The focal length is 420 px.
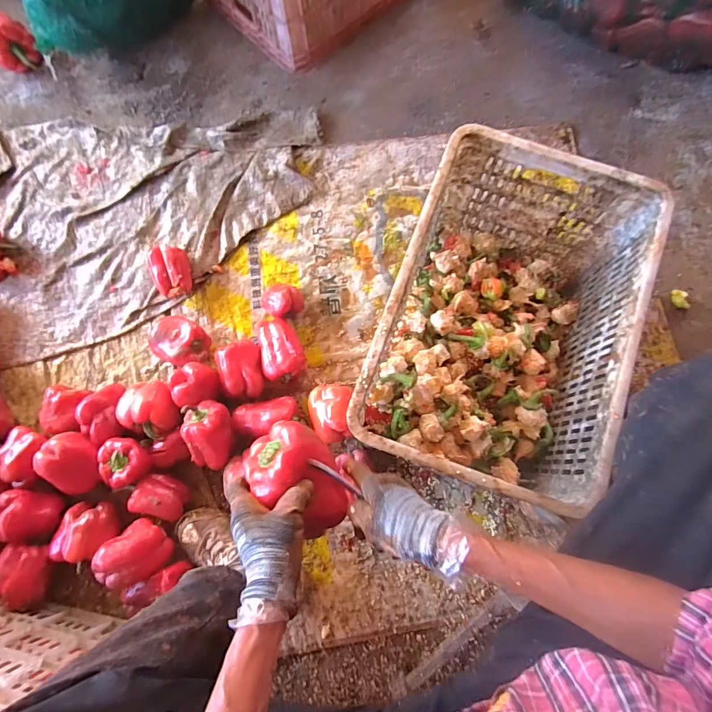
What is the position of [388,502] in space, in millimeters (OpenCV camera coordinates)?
(32, 143, 398)

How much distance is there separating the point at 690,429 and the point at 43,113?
1404 mm

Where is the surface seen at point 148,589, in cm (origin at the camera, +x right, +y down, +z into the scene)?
(-36.4, 41.4, 73.4)

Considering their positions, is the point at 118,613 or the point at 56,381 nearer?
the point at 118,613

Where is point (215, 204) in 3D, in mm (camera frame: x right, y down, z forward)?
(-311, -336, 968)

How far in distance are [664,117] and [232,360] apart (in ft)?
3.867

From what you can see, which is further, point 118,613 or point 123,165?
point 123,165

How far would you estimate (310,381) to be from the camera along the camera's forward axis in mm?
865

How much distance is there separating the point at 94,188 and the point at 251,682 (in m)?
1.053

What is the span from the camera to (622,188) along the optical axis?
650 mm

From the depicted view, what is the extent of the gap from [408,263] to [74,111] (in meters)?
0.973

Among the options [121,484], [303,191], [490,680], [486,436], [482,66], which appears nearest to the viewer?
[490,680]

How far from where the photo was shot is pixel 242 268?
3.045 feet

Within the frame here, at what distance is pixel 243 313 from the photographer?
908 mm

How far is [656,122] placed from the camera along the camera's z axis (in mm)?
1020

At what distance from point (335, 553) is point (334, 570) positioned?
0.099 feet

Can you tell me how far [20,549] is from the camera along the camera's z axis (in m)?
0.733

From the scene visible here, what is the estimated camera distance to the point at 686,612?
29.4 centimetres

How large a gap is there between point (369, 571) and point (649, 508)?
542 millimetres

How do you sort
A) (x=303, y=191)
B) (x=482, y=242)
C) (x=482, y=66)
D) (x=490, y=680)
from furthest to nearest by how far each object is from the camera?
1. (x=482, y=66)
2. (x=303, y=191)
3. (x=482, y=242)
4. (x=490, y=680)

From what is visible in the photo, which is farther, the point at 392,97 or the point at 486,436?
the point at 392,97

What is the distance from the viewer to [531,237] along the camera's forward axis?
84.0cm

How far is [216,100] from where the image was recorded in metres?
1.055
